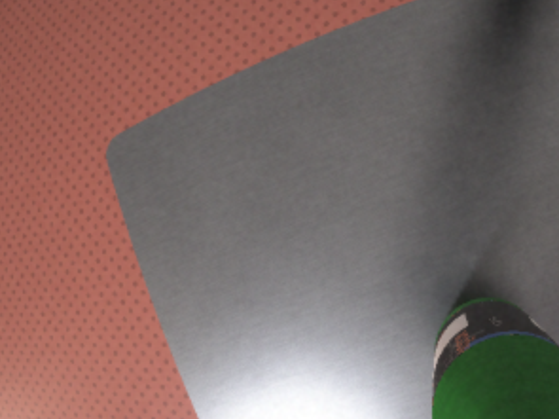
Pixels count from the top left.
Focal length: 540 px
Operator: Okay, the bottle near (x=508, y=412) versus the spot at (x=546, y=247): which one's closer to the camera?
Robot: bottle near (x=508, y=412)
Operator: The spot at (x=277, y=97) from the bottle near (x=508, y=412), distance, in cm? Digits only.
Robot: 26.2
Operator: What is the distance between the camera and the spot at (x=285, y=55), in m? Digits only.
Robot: 0.364
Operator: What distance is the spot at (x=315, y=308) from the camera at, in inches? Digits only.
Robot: 13.9
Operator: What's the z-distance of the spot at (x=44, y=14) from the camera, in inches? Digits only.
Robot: 17.0
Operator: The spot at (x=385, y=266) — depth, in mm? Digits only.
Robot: 340
